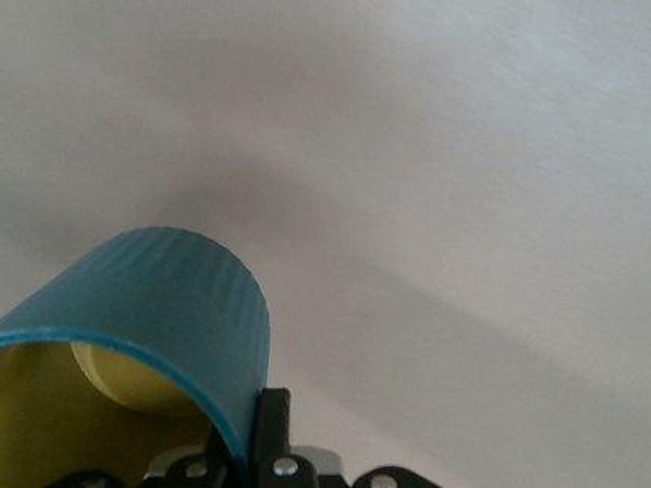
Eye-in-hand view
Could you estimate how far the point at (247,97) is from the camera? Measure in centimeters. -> Looks like 27.3 cm.
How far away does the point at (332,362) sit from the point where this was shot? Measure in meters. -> 0.316 m from the camera.
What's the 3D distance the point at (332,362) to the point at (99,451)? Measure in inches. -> Just about 5.6 in.
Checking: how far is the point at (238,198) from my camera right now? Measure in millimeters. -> The point at (238,198) sits about 291 mm away.
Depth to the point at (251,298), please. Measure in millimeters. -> Roughly 184 mm from the viewpoint.
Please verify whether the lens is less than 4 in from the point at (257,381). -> no
